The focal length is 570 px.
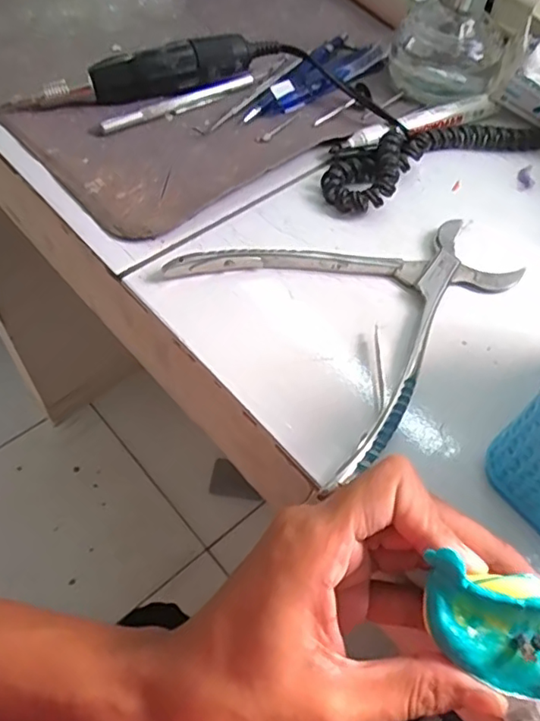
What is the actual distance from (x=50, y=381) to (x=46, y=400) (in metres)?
0.054

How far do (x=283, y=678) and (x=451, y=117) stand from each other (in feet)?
1.178

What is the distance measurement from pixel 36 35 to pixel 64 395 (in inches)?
29.23

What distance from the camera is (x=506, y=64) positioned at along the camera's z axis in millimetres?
390

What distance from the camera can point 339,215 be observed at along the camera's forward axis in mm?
344

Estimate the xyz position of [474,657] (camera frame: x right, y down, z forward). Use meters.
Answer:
(0.066, 0.096, 0.184)

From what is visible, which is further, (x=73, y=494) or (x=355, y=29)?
(x=73, y=494)

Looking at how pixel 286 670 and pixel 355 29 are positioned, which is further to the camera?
pixel 355 29

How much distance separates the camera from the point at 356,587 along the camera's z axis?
0.221 meters

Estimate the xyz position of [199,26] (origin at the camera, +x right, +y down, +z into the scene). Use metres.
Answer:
(-0.056, -0.262, 0.447)

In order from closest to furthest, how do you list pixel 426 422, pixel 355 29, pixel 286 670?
1. pixel 286 670
2. pixel 426 422
3. pixel 355 29

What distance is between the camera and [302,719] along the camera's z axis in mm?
183

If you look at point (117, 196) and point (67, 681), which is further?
point (117, 196)

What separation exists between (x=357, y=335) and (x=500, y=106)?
0.742 feet

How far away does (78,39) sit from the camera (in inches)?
16.63

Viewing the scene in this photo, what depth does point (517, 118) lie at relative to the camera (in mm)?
398

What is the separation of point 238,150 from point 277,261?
99 mm

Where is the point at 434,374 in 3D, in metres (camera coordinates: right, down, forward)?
(0.082, 0.007, 0.285)

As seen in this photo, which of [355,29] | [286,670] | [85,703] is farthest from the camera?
[355,29]

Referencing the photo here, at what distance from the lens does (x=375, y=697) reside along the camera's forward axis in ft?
0.609

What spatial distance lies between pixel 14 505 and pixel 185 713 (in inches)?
37.22

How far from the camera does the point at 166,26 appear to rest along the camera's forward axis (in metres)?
0.443

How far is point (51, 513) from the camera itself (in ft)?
3.328
